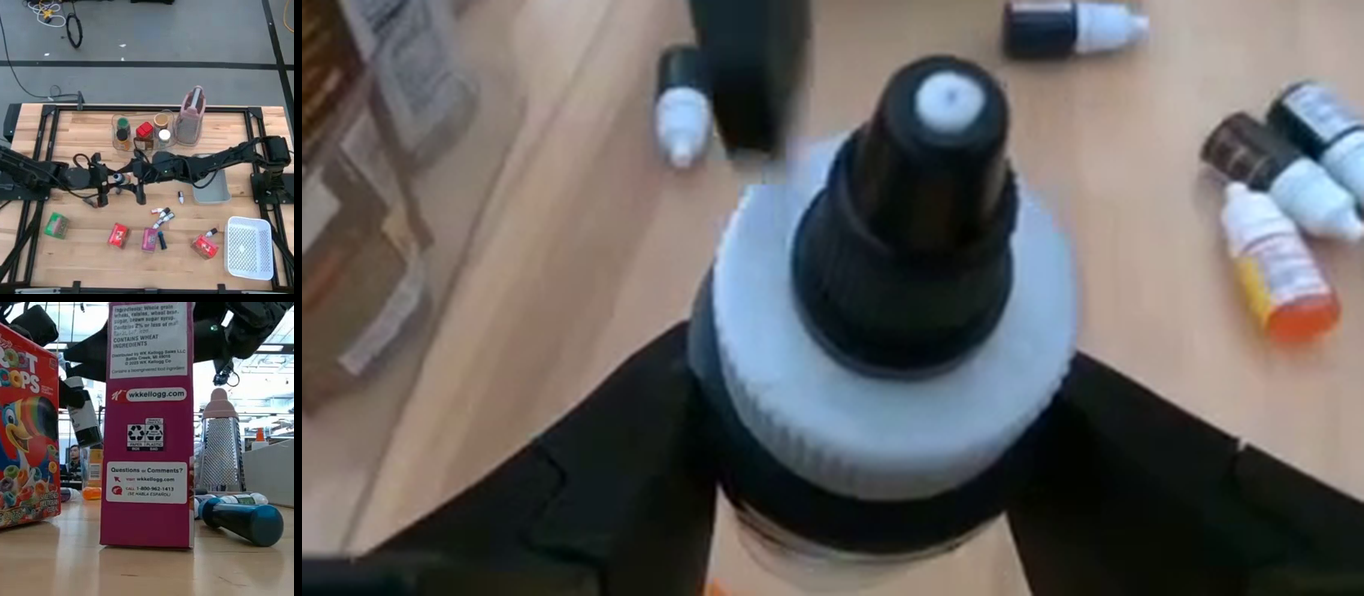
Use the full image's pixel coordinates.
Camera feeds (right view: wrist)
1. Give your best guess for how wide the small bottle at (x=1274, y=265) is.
~1.9 centimetres
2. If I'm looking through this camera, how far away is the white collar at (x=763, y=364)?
~7.9 centimetres
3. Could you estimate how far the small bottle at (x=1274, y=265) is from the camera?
~25.0 centimetres
